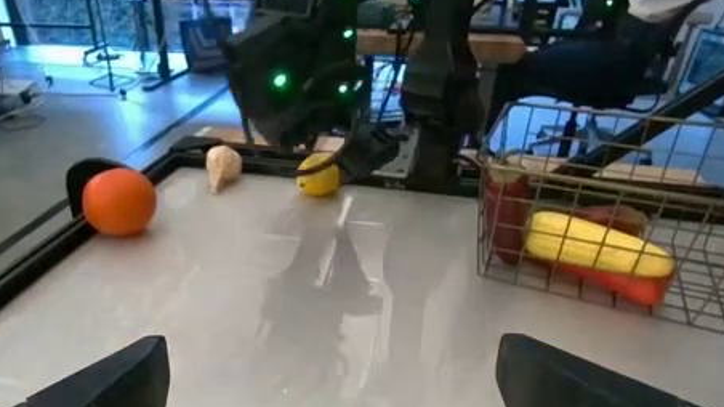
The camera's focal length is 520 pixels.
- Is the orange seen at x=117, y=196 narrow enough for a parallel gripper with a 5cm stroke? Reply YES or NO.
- NO.
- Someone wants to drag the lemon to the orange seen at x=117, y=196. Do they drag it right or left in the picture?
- Left.
